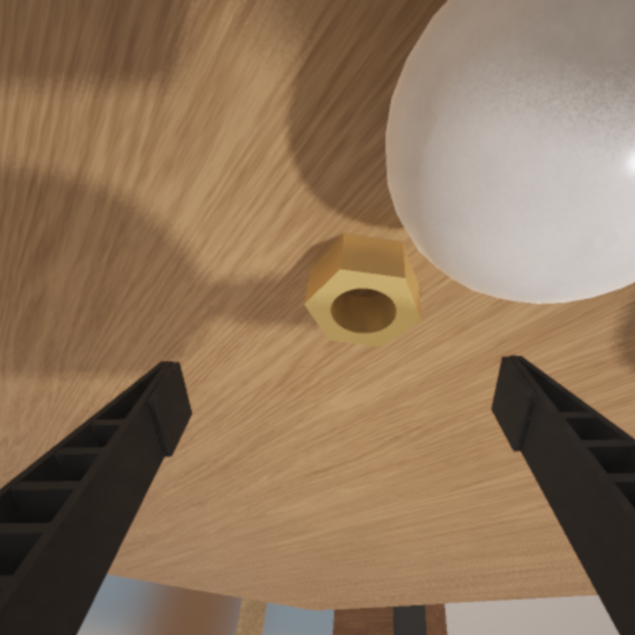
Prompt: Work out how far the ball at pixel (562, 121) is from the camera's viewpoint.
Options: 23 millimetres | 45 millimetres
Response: 45 millimetres

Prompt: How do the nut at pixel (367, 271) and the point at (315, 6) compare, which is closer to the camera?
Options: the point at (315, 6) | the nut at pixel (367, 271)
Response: the point at (315, 6)

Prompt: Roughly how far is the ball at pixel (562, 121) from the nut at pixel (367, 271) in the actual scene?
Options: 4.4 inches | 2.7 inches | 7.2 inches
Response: 2.7 inches

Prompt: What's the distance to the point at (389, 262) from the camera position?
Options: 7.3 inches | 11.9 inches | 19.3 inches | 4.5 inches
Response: 4.5 inches

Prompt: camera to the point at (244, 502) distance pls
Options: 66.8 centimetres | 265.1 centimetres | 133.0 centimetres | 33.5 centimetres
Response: 33.5 centimetres

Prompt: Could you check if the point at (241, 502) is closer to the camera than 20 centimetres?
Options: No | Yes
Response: No

